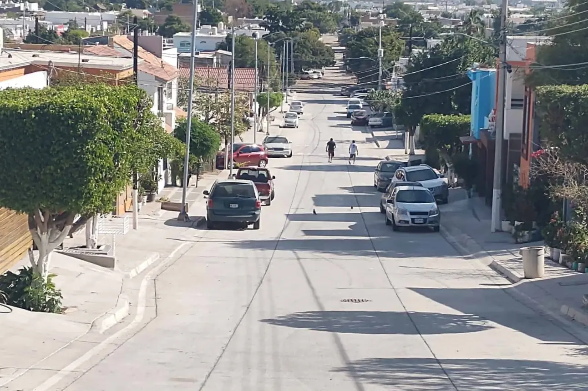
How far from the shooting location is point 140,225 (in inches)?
1217

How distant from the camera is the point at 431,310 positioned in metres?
17.9

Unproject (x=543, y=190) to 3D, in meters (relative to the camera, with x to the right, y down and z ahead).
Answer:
(7.67, -0.16, 28.70)

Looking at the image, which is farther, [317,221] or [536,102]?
[317,221]

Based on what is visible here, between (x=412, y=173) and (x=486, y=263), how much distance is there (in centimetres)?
1498

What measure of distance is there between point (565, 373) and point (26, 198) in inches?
346

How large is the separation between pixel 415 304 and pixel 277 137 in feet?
148

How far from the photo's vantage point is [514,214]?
28.7m

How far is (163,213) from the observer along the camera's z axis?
34938mm

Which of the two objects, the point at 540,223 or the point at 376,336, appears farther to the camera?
the point at 540,223

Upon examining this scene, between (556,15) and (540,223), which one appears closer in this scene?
(540,223)

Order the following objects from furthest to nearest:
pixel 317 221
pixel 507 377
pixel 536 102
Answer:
pixel 317 221 → pixel 536 102 → pixel 507 377

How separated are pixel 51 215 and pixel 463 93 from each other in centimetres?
4011

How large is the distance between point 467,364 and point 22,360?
19.5 ft

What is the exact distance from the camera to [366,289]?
67.4 feet

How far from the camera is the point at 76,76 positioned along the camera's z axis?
93.8 feet

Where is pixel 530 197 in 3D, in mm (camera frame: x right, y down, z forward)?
(7280, 63, 28672)

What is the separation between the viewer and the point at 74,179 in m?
15.0

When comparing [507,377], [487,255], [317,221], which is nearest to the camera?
[507,377]

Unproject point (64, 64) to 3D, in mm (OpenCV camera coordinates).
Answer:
(-8166, -4679, 33250)

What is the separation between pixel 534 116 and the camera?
3189 cm

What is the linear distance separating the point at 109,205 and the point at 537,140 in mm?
19798

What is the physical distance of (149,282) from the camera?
2098 cm
